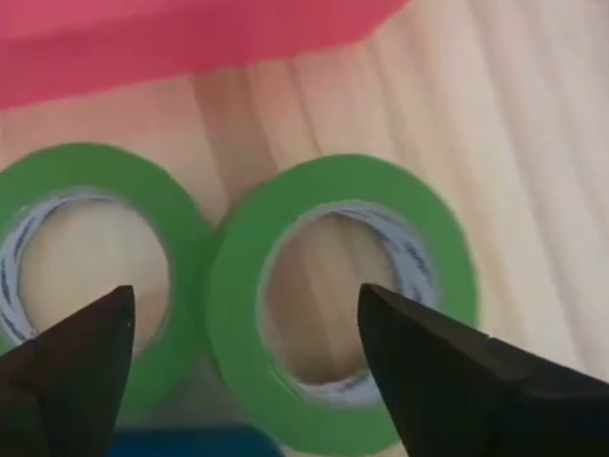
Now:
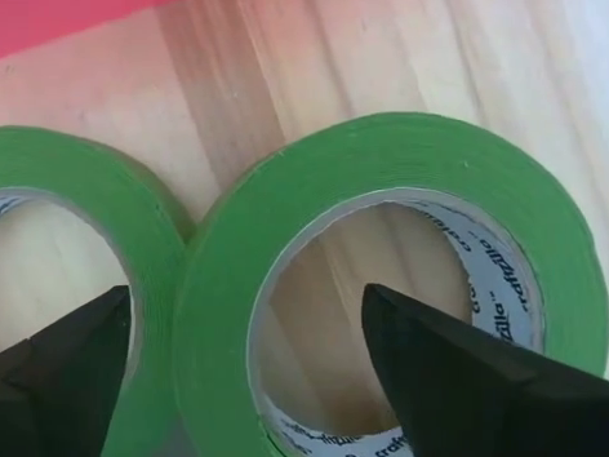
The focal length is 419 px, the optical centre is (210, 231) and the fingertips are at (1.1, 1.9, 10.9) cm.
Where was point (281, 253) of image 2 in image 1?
[279, 240]
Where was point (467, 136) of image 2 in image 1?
[394, 171]
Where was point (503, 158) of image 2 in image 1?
[415, 187]
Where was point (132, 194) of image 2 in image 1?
[174, 196]
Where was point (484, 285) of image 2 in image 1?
[407, 277]
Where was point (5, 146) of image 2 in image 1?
[80, 157]
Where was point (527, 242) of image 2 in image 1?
[431, 241]
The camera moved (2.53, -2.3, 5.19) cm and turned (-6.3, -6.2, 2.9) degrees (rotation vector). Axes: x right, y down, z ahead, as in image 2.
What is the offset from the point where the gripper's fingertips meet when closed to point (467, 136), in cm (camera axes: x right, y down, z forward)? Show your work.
In image 1: (394, 171)
Lens distortion: small
With the camera's turn undone = (394, 171) rotated by (6.3, 6.2, -2.9) degrees = (452, 107)
Parallax in y = 107 − 136 = -29 px
Pixels from centre = 107 − 231 = -124 px
Depth = (focal length × move down − pixels from centre × move ahead) / parallax = (419 × (-2.3) − (-124) × 5.19) / (-29) = (-963.7 − (-643.56)) / (-29) = -320.14 / (-29) = 11.0 cm
Right of the camera = (x − centre x) × depth / focal length = (467 − 210) × 11.0 / 419 = 6.7 cm
Down from the camera = (y − centre y) × depth / focal length = (136 − 231) × 11.0 / 419 = -2.5 cm
From the fingertips = (right, down, depth) − fingertips = (6.7, -2.5, 11.0) − (1.1, 1.9, 10.9) = (5.6, -4.4, 0.1) cm
Between the fingers? no
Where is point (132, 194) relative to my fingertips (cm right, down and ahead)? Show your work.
In image 1: (174, 196)
Lens distortion: small
With the camera's turn undone = (174, 196) rotated by (6.3, 6.2, -2.9) degrees = (216, 150)
Parallax in x = 216 − 132 = 84 px
Pixels from centre = 216 − 210 = 6 px
Depth = (focal length × move right − pixels from centre × move ahead) / parallax = (419 × 2.53 − 6 × 5.19) / 84 = (1060.07 − 31.14) / 84 = 1028.93 / 84 = 12.2 cm
Right of the camera = (x − centre x) × depth / focal length = (132 − 210) × 12.2 / 419 = -2.3 cm
Down from the camera = (y − centre y) × depth / focal length = (194 − 231) × 12.2 / 419 = -1.1 cm
From the fingertips = (right, down, depth) − fingertips = (-2.3, -1.1, 12.2) − (1.1, 1.9, 10.9) = (-3.4, -3.0, 1.3) cm
Between the fingers? no
